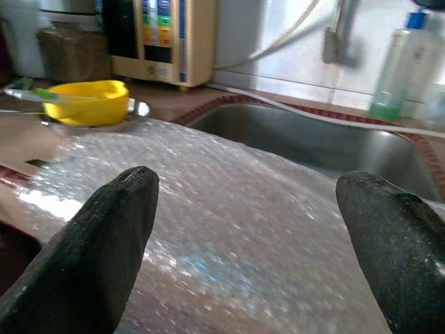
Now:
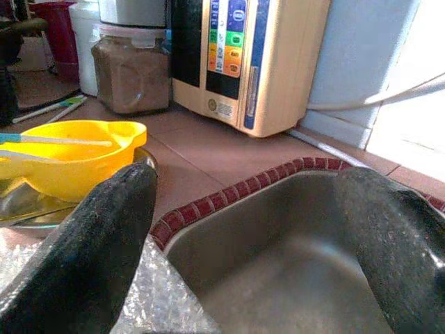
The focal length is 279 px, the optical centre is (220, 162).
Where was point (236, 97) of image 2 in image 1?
[171, 61]
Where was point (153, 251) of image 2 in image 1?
[177, 127]
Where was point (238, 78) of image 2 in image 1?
[171, 48]
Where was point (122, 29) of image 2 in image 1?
[69, 16]
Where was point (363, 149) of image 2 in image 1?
[253, 89]
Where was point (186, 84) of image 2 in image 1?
[125, 58]
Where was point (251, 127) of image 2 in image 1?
[185, 81]
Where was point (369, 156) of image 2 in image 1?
[258, 92]
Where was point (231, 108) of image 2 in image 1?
[168, 70]
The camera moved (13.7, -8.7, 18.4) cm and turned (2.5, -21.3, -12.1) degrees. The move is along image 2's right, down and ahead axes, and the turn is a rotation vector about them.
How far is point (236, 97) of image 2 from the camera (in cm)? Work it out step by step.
Match in image 1: (171, 61)
Lens distortion: small
Without the rotation = (171, 61) rotated by (-2.5, 21.3, 12.1) degrees = (296, 76)
Shift in x = 296 - 236 = 60 px
Pixels from centre = 296 - 220 = 76 px
Depth = (focal length · move right - pixels from centre · move ahead) / shift = (279 · 13.7 - 76 · 18.4) / 60 = (3822.3 - 1398.4) / 60 = 2423.9 / 60 = 40.4 cm
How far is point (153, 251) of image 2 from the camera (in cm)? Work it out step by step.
Match in image 1: (177, 127)
Lens distortion: small
Without the rotation = (177, 127) rotated by (-2.5, 21.3, 12.1) degrees = (288, 142)
Shift in x = 288 - 153 = 135 px
Pixels from centre = 288 - 220 = 68 px
Depth = (focal length · move right - pixels from centre · move ahead) / shift = (279 · 13.7 - 68 · 18.4) / 135 = (3822.3 - 1251.2) / 135 = 2571.1 / 135 = 19.0 cm
